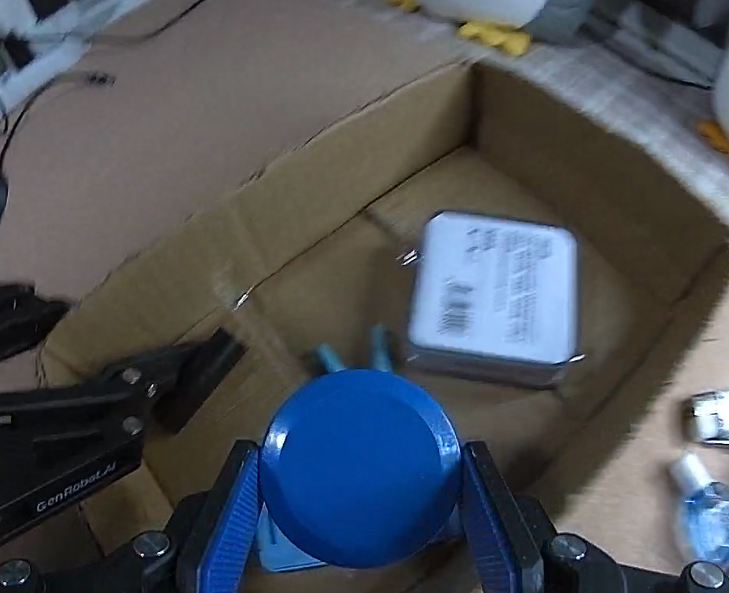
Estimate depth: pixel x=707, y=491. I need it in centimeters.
About 16.2cm from the camera.
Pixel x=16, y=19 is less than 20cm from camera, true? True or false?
false
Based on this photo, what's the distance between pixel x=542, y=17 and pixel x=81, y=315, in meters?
That's roughly 0.366m.
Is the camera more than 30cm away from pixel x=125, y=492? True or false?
false
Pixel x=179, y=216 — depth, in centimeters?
27.2cm from the camera.
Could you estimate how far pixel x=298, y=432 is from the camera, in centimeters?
Pixel x=298, y=432 sits about 11.1cm away.
